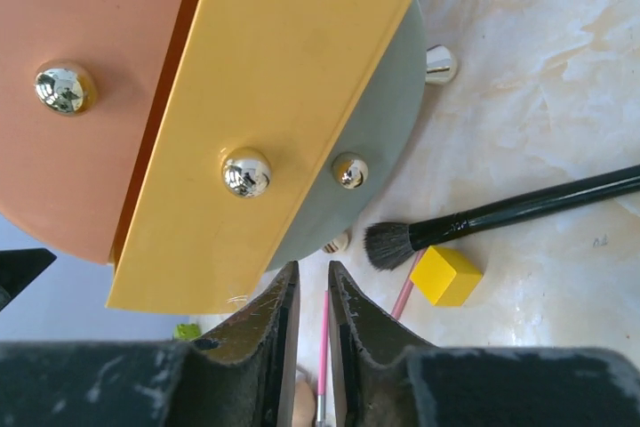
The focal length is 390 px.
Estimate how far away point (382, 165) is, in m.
0.260
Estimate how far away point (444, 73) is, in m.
0.253
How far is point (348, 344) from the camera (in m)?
0.075
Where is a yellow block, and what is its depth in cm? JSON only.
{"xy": [445, 277], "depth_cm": 21.3}
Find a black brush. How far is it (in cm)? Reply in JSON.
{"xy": [534, 205], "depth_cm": 19.4}
